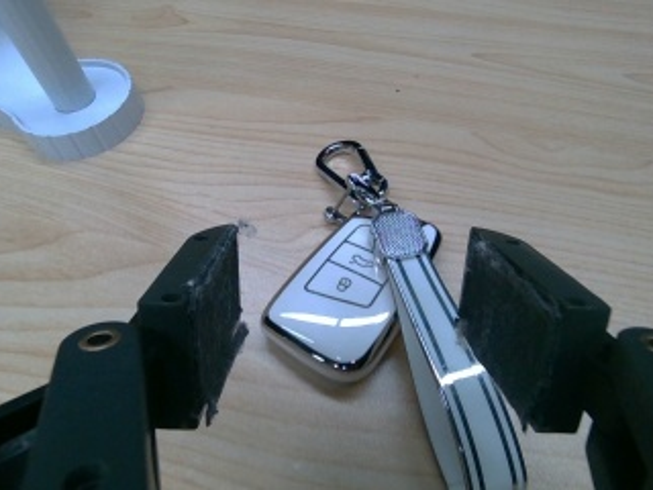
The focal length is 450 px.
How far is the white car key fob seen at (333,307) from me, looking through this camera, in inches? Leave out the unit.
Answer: 5.7
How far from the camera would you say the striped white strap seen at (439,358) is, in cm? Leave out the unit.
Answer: 12.7
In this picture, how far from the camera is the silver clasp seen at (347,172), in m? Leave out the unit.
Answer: 0.200
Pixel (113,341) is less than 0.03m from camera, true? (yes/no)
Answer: no
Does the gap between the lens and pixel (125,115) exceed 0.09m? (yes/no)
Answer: yes
